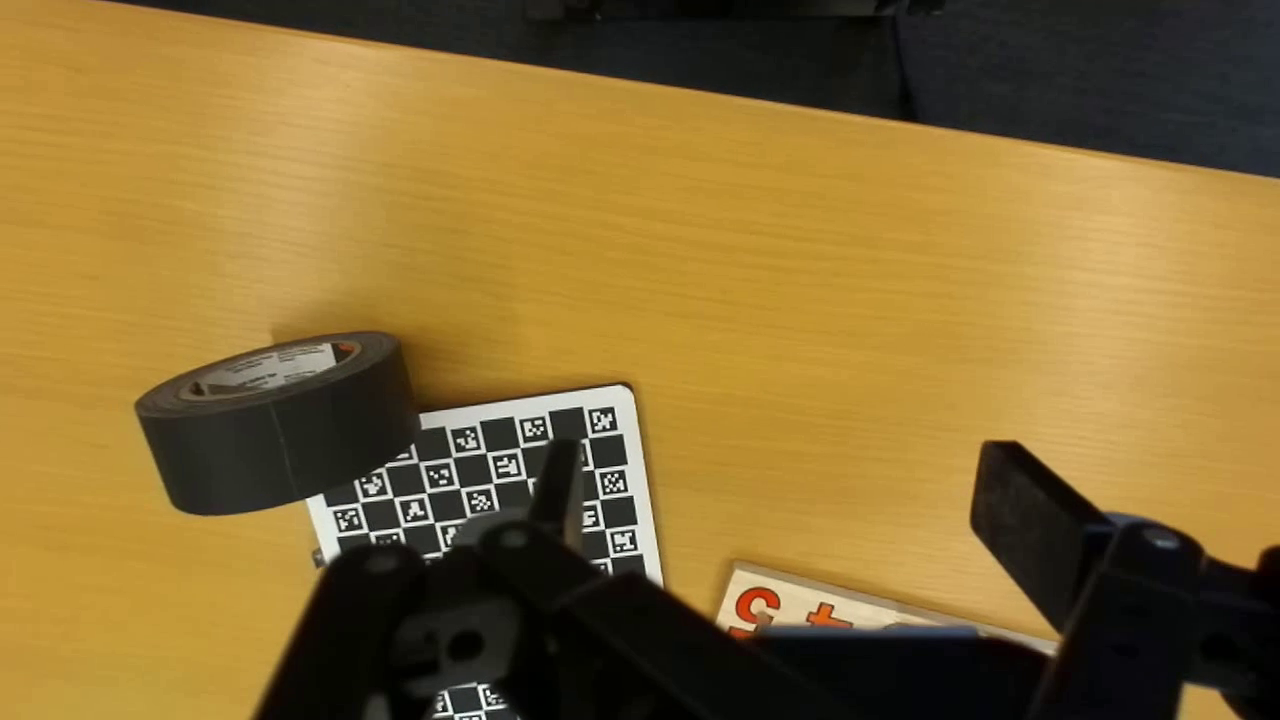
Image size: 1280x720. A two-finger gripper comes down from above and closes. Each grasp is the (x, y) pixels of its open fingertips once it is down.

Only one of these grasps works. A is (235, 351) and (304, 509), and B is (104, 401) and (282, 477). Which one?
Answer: A

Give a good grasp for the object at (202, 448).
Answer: [[222, 347], [296, 517]]

